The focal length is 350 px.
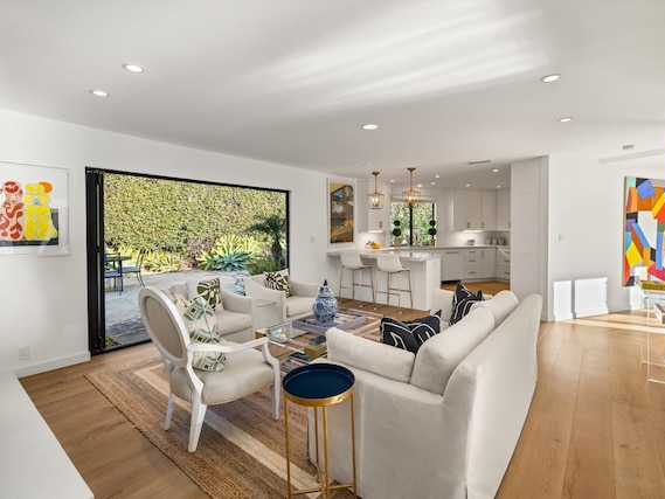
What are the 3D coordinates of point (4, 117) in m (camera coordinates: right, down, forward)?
(-2.95, -1.19, 3.15)

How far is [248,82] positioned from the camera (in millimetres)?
2518

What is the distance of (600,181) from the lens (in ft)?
17.6

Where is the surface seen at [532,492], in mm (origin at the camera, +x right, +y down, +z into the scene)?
(1046, 1271, 1792)

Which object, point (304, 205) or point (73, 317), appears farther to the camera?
point (304, 205)

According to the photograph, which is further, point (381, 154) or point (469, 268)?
point (469, 268)

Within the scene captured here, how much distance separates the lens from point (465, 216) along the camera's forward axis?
29.3ft

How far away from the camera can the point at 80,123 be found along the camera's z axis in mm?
3539

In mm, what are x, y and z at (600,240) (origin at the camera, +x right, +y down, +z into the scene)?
(4251, -147, 5432)

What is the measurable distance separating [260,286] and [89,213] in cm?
196

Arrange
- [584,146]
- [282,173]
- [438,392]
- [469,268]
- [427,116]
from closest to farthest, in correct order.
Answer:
1. [438,392]
2. [427,116]
3. [584,146]
4. [282,173]
5. [469,268]

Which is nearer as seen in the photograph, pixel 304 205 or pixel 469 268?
pixel 304 205

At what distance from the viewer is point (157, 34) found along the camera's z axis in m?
1.91

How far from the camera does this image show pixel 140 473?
6.49 feet

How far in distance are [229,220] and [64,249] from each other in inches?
109

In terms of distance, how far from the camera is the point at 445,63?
2222 millimetres

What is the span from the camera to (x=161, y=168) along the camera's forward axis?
426 centimetres

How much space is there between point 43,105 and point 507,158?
5.59 metres

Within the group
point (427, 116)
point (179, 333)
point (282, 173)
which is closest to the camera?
point (179, 333)

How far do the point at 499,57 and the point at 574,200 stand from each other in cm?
411

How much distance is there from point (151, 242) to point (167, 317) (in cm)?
387

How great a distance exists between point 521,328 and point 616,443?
968 millimetres

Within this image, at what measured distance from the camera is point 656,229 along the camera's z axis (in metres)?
5.20
